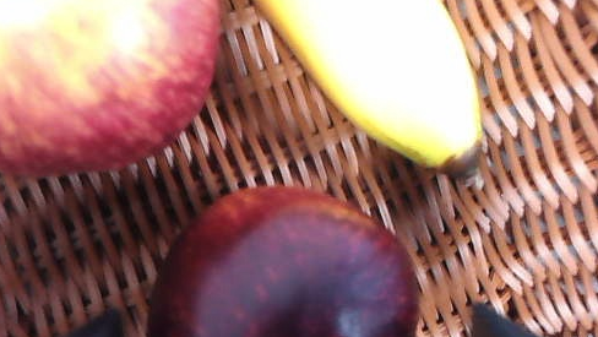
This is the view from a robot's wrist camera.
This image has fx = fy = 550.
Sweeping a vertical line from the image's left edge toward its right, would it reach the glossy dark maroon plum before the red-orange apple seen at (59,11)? No
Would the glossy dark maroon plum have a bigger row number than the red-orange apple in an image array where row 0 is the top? Yes
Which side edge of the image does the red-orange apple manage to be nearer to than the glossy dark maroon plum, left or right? Left
